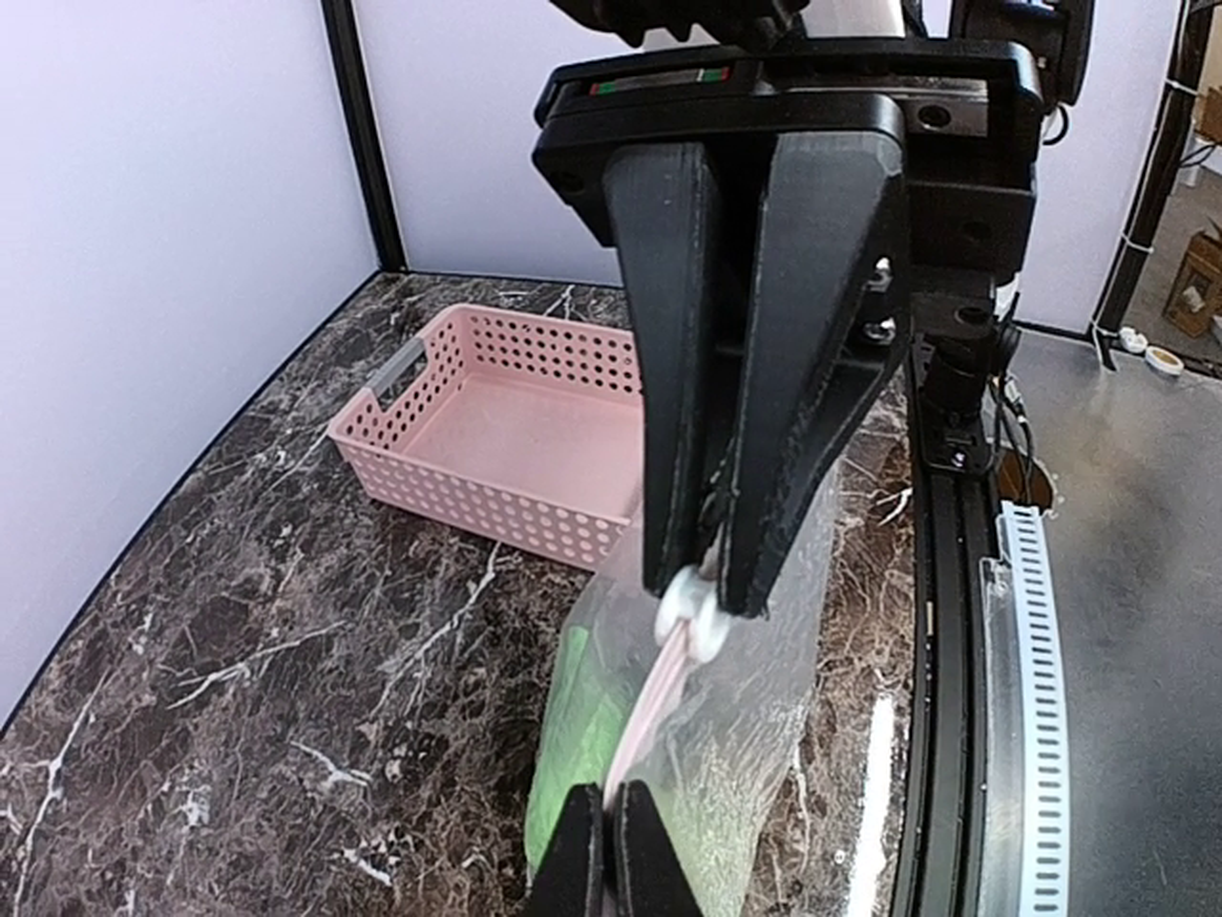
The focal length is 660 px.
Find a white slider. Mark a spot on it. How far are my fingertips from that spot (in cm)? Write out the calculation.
Where the fingertips would meet: pixel (610, 808), depth ≈ 9.2 cm
White slider: pixel (690, 600), depth ≈ 10.7 cm
Forward = object depth - fingertip depth = 10.7 - 9.2 = 1.5 cm
Right of the fingertips ≈ 1.3 cm
Down from the fingertips ≈ -3.1 cm
Straight-line distance = √(forward² + right² + down²) = √(1.5² + 1.3² + (-3.1)²) = 3.7 cm
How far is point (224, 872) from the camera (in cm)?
33.1
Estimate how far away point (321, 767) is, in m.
0.391
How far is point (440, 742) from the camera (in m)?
0.405
